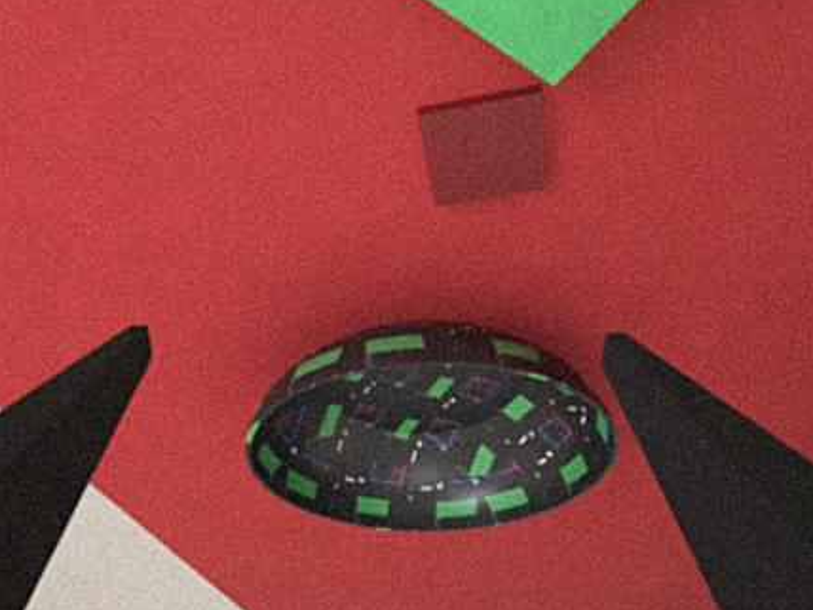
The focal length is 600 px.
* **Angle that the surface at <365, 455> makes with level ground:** 40°
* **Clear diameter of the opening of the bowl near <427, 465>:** 0.240 meters
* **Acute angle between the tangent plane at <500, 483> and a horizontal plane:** 59°
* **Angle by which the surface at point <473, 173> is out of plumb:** 90°
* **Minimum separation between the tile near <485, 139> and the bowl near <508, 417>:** 0.071 meters
